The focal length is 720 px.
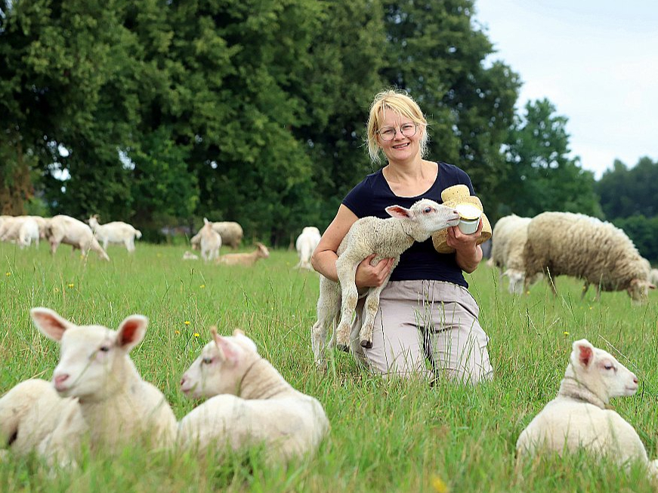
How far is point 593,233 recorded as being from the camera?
35.2 ft

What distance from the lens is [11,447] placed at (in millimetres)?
2412

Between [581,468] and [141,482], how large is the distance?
1.54 m

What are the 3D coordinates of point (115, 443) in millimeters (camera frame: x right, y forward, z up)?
(-656, 2209, -605)

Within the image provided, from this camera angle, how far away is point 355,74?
97.9 ft

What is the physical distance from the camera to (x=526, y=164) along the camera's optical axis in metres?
38.7

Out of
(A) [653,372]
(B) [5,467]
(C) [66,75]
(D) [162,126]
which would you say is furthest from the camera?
(D) [162,126]

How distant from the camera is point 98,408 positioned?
2207 millimetres

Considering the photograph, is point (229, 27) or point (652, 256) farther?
point (652, 256)

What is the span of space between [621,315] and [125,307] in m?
5.38

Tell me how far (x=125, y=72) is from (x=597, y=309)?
17671 millimetres

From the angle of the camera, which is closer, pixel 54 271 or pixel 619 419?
pixel 619 419

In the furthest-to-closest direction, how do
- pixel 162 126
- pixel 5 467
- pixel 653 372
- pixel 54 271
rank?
pixel 162 126 → pixel 54 271 → pixel 653 372 → pixel 5 467

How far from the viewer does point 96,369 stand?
2117 millimetres

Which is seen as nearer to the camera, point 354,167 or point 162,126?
point 162,126

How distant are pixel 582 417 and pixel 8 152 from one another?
1891 centimetres

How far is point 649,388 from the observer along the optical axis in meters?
4.04

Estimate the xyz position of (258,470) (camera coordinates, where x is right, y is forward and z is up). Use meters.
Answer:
(-0.21, 2.11, -0.66)

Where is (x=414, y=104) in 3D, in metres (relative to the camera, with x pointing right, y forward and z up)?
(0.56, 4.73, 0.93)

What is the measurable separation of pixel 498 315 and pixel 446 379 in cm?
142

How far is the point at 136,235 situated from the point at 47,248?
3.70 m

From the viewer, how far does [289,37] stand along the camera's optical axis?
2633 cm

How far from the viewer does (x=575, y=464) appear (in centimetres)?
257
